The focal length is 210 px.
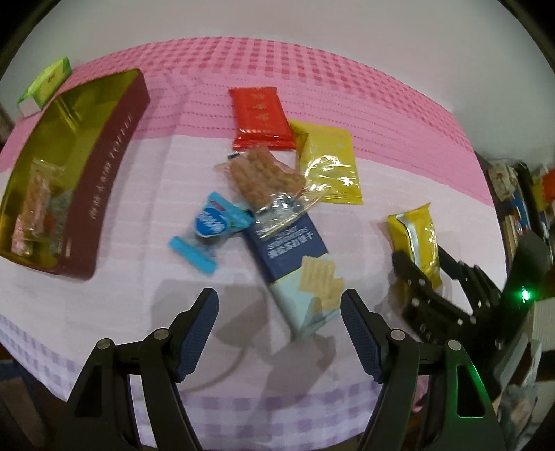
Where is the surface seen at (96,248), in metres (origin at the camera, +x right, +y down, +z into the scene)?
(-0.163, 0.012, 0.140)

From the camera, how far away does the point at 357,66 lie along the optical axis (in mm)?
312

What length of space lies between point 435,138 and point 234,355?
45.7cm

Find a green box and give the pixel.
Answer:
[45, 85]

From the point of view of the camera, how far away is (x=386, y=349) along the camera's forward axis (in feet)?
0.209

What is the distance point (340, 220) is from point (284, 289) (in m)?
0.087

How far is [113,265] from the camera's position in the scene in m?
0.143

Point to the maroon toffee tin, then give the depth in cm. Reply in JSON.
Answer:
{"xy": [114, 138], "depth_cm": 14.4}

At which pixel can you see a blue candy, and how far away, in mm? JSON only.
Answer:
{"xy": [208, 229], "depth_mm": 146}

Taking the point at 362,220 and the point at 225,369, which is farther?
the point at 362,220

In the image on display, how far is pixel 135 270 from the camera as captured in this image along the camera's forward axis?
0.482 feet

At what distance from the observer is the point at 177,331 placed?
72 mm

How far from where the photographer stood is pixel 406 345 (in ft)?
0.204

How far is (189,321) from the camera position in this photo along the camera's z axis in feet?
0.261

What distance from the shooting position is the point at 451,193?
255 mm

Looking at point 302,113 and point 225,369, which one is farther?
point 302,113

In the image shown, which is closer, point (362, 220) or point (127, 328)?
point (127, 328)

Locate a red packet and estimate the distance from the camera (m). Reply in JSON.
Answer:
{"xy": [260, 118], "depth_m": 0.198}

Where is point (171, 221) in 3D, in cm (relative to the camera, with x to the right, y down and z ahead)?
(-9.0, -1.1, 16.5)

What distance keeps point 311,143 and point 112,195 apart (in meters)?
0.202

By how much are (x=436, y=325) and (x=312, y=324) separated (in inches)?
3.79

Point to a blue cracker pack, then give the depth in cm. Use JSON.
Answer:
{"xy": [295, 249], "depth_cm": 16.2}
